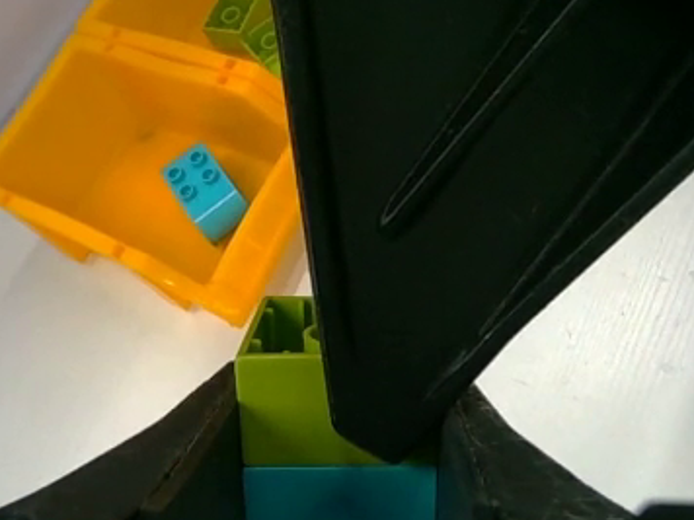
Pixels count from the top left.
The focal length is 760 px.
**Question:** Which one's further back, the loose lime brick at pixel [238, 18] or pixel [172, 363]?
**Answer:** That's the loose lime brick at pixel [238, 18].

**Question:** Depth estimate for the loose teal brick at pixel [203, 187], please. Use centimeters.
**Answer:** Looks like 44.5 centimeters.

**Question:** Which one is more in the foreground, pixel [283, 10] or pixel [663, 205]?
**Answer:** Should be pixel [283, 10].

